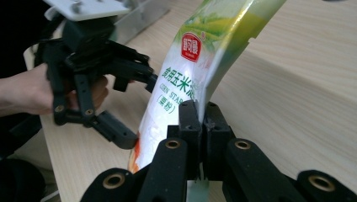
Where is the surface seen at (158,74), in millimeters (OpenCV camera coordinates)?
(-35, -45, 313)

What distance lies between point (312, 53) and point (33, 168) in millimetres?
537

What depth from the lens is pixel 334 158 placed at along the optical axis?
17.4 centimetres

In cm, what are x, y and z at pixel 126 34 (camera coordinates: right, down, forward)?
(-10.9, -14.0, 38.5)

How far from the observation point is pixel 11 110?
24.0cm

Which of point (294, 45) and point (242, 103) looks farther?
point (294, 45)

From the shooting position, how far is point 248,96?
0.783ft

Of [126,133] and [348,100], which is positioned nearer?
[126,133]

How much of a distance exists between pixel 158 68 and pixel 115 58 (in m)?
0.112

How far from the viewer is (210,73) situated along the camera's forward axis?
82 mm

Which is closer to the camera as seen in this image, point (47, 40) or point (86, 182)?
point (47, 40)

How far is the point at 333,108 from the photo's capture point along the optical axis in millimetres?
199

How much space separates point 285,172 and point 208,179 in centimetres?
14.2

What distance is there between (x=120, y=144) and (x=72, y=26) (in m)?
0.113

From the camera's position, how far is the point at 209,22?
9.4 cm

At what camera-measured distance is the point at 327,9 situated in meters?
0.283

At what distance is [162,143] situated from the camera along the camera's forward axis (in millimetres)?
71

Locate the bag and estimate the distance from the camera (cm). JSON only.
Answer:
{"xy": [185, 84], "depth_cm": 11.9}
